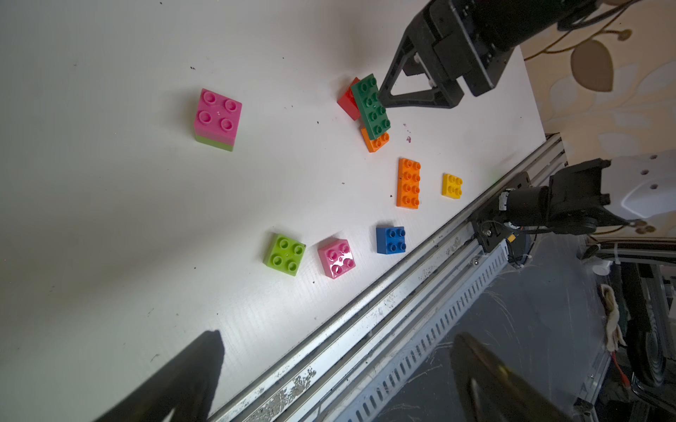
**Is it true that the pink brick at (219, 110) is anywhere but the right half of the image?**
yes

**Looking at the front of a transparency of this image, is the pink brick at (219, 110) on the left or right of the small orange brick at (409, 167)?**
left

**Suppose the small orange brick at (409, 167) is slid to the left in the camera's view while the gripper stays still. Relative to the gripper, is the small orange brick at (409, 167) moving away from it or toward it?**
toward it

